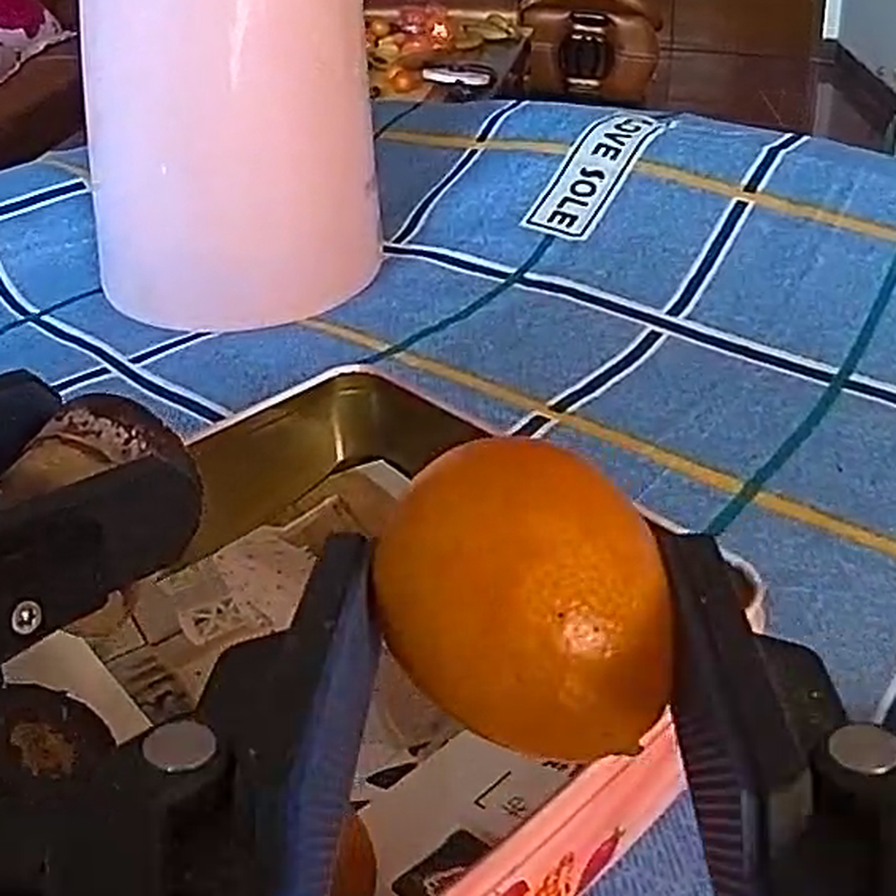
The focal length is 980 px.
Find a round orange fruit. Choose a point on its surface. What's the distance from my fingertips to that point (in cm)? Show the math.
Where the fingertips would meet: pixel (519, 578), depth ≈ 12.9 cm
Round orange fruit: pixel (525, 619), depth ≈ 10.1 cm
Forward = object depth - fingertip depth = 10.1 - 12.9 = -2.8 cm
Right of the fingertips ≈ 0.0 cm
Down from the fingertips ≈ -0.3 cm
Distance = √(forward² + right² + down²) = √((-2.8)² + 0.0² + (-0.3)²) = 2.8 cm
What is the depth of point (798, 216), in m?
0.422
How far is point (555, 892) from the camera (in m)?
0.173
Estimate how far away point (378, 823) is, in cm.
20.0
